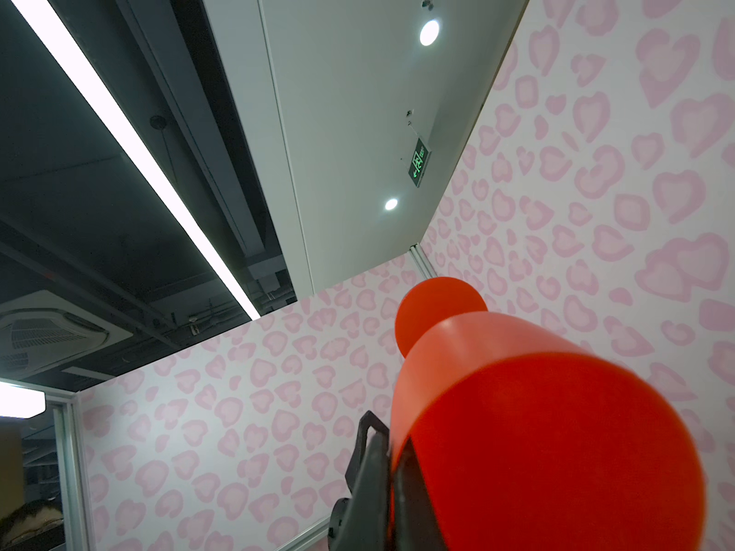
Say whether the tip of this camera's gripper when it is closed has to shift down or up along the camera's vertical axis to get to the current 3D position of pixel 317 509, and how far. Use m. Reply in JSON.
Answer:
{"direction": "down", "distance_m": 0.495}

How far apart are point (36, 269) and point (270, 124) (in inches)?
63.57

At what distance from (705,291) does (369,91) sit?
185.7 cm

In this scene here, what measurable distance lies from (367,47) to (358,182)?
918 millimetres

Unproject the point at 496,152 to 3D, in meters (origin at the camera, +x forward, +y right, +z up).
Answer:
(0.642, 0.277, 0.245)

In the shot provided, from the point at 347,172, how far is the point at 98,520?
2046 mm

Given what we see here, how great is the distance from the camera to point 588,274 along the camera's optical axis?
53.6cm

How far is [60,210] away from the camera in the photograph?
245.7 cm

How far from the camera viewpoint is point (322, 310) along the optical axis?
0.992 meters

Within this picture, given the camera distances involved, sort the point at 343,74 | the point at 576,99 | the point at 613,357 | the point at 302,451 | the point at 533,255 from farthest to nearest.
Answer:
the point at 343,74
the point at 302,451
the point at 533,255
the point at 613,357
the point at 576,99

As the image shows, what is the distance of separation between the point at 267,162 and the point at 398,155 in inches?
38.68

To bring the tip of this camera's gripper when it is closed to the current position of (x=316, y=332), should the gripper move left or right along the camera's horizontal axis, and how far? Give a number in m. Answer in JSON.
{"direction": "left", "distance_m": 0.159}

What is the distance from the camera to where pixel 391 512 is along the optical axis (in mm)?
72

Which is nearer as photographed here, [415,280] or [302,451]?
[302,451]

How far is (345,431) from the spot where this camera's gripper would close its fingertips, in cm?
83.9

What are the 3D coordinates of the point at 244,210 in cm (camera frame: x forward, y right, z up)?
(284.7, -108.9, 54.4)

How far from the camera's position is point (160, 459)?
787 mm

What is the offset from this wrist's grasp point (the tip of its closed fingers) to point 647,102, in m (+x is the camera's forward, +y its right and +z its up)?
(0.290, 0.366, 0.266)

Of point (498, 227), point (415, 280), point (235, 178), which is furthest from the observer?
point (235, 178)

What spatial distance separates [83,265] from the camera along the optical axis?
2292mm

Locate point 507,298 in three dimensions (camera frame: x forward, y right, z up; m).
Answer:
(0.752, 0.355, -0.054)

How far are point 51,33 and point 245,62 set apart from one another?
0.630m

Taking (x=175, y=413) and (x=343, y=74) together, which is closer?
(x=175, y=413)

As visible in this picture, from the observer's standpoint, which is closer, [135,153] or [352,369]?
[352,369]

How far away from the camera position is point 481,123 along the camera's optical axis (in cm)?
65.6

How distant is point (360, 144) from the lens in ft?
7.034

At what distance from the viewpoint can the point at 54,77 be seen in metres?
1.863
